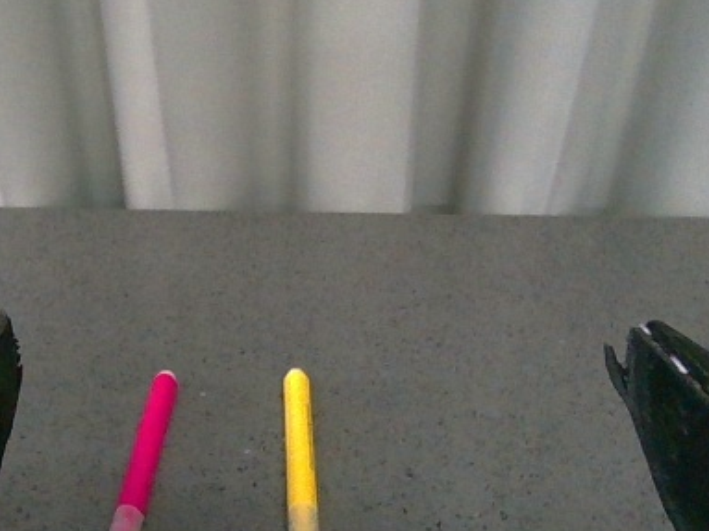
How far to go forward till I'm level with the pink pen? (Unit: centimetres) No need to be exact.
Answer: 16 cm
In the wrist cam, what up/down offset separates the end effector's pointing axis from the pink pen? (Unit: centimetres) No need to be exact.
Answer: Down: 27 cm
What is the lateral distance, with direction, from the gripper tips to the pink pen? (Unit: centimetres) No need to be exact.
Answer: Left: 7 cm
